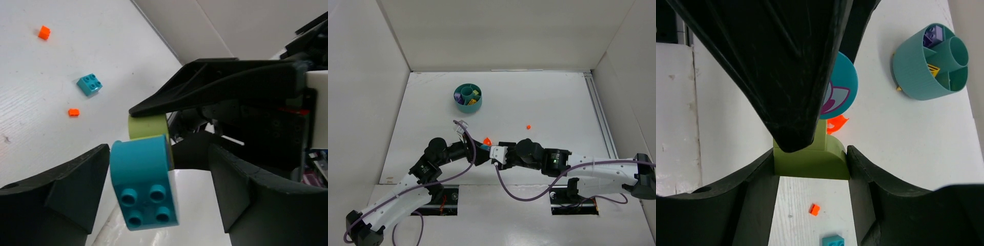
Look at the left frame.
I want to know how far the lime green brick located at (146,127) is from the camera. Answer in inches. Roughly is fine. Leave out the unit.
6
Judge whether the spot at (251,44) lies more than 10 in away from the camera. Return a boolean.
true
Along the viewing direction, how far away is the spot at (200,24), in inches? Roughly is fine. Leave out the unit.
27
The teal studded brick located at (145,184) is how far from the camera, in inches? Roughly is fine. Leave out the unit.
4
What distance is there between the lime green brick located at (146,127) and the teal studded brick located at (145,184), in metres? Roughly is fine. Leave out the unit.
0.06
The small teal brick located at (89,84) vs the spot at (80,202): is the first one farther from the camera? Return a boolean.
true
